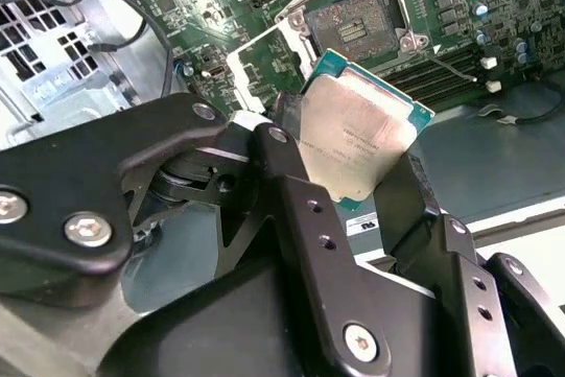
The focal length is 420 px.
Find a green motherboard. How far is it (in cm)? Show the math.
Location: (251, 0)
Opposite edges: (156, 18), (564, 18)
Apparent size = 564 - 156 = 408 px
Actual size: about 30.6 cm
Distance = focal length * actual size / apparent size = 420 * 30.6 / 408 = 31.5 cm
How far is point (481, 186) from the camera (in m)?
0.26
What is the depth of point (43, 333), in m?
0.06
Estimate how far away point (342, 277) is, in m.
0.07
